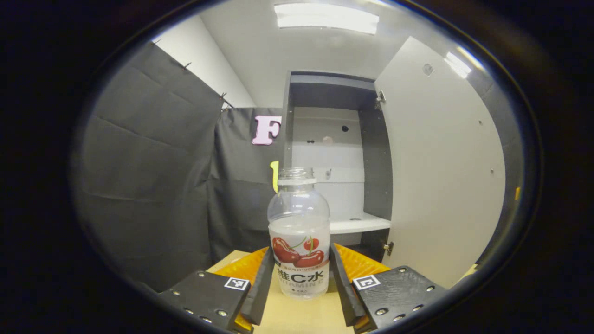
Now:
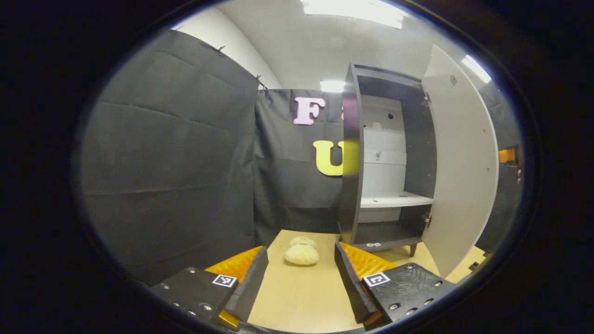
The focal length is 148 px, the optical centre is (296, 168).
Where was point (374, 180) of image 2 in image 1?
[325, 202]
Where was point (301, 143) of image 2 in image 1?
[258, 164]
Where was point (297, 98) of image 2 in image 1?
[257, 117]
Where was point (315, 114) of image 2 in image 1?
[275, 133]
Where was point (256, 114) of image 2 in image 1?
[215, 133]
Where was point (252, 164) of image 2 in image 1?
[207, 184]
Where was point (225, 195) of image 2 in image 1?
[179, 214]
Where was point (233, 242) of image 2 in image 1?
[190, 260]
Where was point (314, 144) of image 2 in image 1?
[271, 165]
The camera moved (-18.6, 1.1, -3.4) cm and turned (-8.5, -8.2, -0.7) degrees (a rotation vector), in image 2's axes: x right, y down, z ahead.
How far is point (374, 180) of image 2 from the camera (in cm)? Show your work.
In image 1: (325, 202)
Lens distortion: too large to triangulate
Estimated depth ≈ 69.8 cm
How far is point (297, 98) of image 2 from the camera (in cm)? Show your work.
In image 1: (257, 117)
Lens distortion: too large to triangulate
Estimated depth ≈ 128.5 cm
